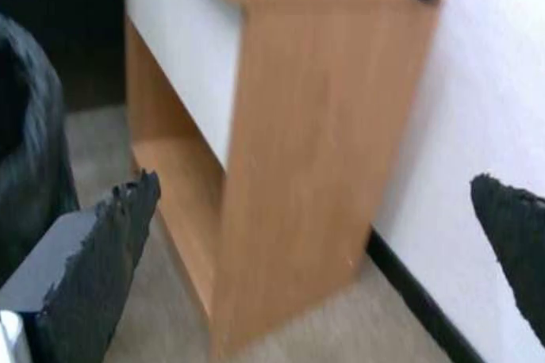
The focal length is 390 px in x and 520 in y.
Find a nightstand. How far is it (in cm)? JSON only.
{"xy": [317, 139], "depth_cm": 53.0}
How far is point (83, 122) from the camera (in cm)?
91.4
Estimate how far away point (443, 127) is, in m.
0.626
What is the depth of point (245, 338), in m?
0.646
